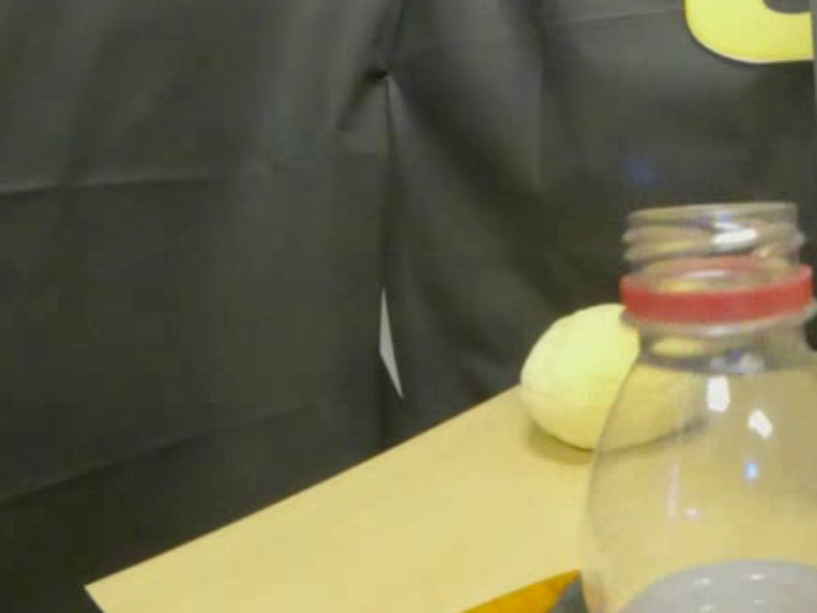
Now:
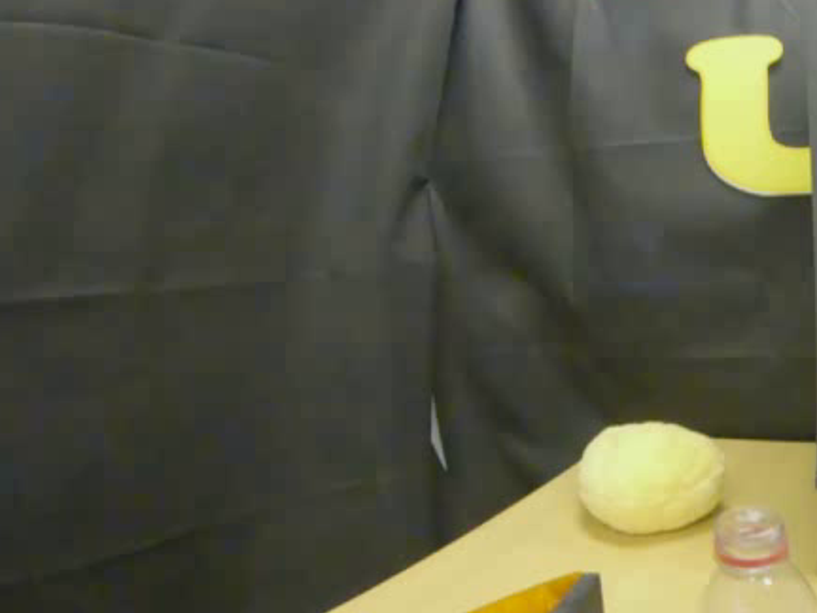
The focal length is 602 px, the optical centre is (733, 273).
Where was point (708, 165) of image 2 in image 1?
[693, 35]
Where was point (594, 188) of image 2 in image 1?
[566, 68]
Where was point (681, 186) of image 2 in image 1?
[663, 59]
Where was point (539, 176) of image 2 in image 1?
[507, 61]
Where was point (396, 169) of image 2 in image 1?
[353, 61]
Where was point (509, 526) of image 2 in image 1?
[440, 439]
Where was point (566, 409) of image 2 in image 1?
[529, 313]
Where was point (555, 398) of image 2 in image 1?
[518, 301]
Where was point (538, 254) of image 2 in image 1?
[502, 145]
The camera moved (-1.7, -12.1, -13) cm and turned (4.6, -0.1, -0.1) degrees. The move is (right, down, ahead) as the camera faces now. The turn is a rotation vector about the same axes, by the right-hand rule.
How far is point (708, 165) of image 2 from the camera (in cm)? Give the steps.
Match in image 1: (693, 35)
Lens distortion: too large to triangulate
Depth ~ 97.2 cm
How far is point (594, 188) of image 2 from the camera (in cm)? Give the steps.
Match in image 1: (566, 68)
Lens distortion: too large to triangulate
Depth ~ 101.5 cm
